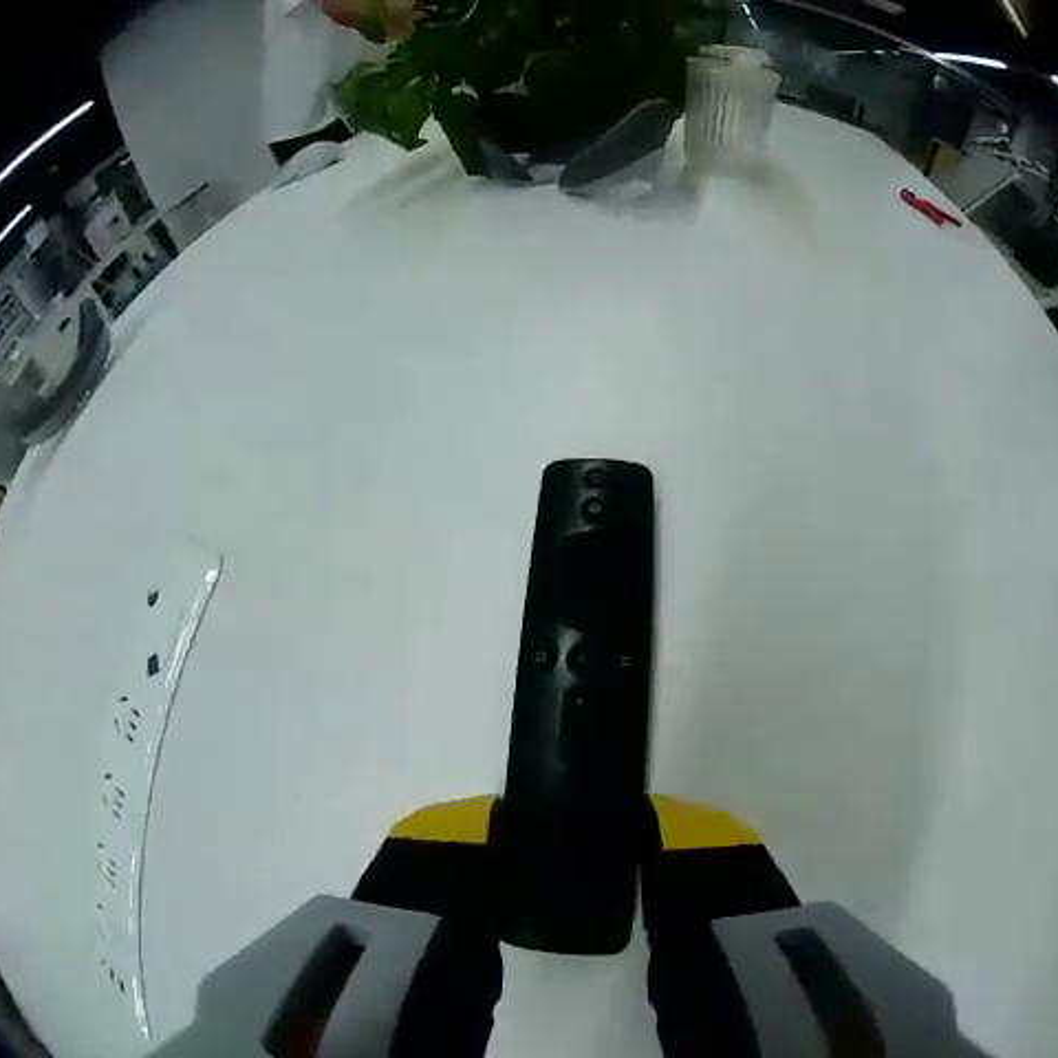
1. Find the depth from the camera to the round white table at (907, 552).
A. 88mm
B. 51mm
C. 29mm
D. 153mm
D
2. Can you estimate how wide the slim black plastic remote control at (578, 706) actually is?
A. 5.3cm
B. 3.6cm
B
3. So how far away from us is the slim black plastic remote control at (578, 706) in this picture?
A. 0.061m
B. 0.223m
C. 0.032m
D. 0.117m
D
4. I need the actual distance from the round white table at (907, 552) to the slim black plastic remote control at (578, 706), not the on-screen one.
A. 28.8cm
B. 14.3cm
B
